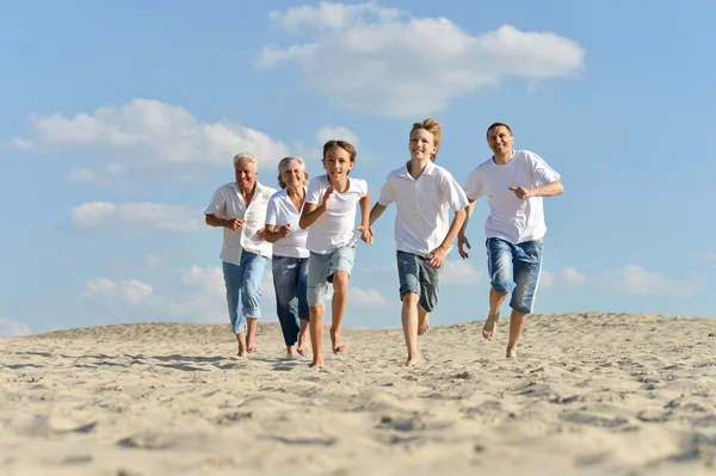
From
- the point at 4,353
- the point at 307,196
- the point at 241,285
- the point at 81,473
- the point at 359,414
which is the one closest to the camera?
the point at 81,473

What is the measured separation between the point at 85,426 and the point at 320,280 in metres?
3.15

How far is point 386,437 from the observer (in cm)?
383

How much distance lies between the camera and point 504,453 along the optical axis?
337 cm

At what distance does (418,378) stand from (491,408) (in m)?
1.61

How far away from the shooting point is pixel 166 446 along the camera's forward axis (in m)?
3.72

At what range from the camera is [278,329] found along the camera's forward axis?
19688 mm

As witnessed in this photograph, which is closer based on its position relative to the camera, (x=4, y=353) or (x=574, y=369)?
(x=574, y=369)

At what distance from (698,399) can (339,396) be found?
219cm

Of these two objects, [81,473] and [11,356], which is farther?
[11,356]

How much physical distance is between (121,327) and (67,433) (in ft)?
55.3

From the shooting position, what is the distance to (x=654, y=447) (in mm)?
3623

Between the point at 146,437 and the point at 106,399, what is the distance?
1.60 meters

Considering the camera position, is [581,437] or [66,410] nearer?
[581,437]

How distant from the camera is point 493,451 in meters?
3.41

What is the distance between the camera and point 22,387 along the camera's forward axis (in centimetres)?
643

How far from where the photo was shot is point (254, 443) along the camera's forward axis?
369cm

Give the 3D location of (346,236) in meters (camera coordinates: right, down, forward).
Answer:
(-0.10, -0.01, 7.18)

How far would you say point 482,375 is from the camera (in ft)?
20.3

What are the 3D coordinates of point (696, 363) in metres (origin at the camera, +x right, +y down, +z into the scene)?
(3.28, 1.22, 7.86)

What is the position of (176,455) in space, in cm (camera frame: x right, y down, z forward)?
(-78, 94, 349)

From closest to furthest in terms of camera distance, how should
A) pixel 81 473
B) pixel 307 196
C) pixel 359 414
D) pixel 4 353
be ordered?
pixel 81 473 < pixel 359 414 < pixel 307 196 < pixel 4 353

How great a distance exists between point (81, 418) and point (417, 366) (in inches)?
133
